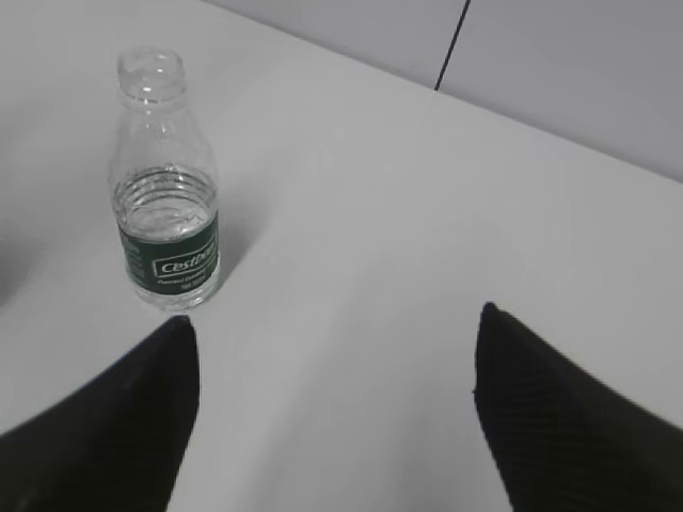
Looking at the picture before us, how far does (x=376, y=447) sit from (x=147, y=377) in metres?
0.247

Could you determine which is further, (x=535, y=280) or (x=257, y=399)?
(x=535, y=280)

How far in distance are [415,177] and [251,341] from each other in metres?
0.220

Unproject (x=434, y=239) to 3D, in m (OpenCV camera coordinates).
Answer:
(0.074, 0.002, 0.429)

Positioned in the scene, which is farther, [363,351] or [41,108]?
[41,108]

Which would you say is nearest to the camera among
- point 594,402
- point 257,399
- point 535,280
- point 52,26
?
point 594,402

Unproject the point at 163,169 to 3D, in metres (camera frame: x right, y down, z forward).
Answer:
(-0.091, -0.034, 0.265)

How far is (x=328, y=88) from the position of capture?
54.4cm

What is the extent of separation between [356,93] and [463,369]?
313mm

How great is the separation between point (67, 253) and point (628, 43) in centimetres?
50.1

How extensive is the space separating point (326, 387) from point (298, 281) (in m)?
0.083

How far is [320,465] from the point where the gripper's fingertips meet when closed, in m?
0.206

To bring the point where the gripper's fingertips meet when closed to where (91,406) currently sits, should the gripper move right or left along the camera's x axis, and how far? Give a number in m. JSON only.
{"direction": "left", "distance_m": 0.038}

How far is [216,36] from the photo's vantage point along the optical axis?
1.870 feet

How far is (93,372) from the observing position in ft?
1.022

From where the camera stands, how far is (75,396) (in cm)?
8.4

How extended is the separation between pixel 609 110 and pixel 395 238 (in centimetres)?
28.1

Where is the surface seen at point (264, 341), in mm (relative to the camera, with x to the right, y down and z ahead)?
(-52, 69, 343)

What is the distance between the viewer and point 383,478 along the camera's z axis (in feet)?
0.984

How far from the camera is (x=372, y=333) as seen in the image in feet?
1.184

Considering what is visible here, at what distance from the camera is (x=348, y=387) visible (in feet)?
1.089

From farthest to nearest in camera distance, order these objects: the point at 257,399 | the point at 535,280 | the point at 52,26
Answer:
the point at 52,26, the point at 535,280, the point at 257,399

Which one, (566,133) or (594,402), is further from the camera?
(566,133)

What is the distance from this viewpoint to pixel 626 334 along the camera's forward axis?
397mm

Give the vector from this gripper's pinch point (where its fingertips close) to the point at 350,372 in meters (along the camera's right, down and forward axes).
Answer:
(0.005, 0.063, 0.218)

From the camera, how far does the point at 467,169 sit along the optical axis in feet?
1.624

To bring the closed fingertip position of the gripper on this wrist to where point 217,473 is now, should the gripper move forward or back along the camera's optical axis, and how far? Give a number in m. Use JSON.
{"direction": "forward", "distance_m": 0.166}
